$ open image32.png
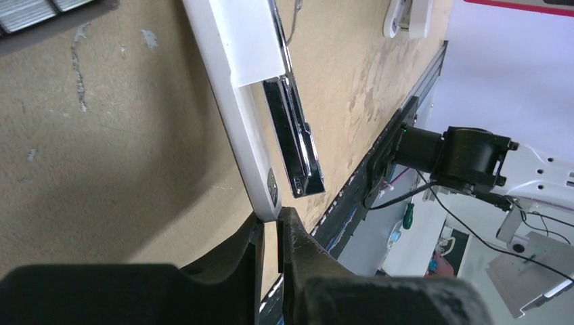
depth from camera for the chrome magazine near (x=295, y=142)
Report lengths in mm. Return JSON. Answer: {"value_mm": 127}
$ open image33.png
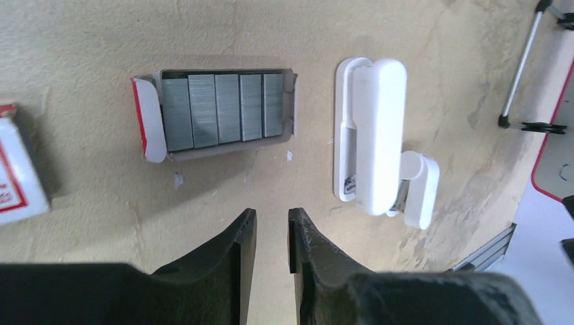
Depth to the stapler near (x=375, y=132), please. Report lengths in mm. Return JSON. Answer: {"value_mm": 177}
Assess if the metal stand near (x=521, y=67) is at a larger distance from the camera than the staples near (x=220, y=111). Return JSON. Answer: {"value": true}
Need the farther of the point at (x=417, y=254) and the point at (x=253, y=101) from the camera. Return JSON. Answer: {"value": "point at (x=417, y=254)"}
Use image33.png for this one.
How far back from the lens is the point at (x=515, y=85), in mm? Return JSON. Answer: {"value_mm": 376}
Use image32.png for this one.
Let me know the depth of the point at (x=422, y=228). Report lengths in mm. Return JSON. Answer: {"value_mm": 2841}
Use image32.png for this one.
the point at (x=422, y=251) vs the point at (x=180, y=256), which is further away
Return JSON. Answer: {"value": "point at (x=422, y=251)"}
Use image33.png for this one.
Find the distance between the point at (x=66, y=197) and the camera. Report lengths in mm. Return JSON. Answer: {"value_mm": 123}
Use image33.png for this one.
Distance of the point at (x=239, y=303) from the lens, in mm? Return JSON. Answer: {"value_mm": 92}
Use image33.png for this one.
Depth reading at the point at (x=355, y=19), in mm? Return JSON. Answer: {"value_mm": 187}
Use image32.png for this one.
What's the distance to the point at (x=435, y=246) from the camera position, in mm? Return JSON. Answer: {"value_mm": 2817}
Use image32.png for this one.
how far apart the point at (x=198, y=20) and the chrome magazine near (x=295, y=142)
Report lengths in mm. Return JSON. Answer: {"value_mm": 59}
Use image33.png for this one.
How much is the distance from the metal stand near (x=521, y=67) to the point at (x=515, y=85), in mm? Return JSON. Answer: {"value_mm": 22}
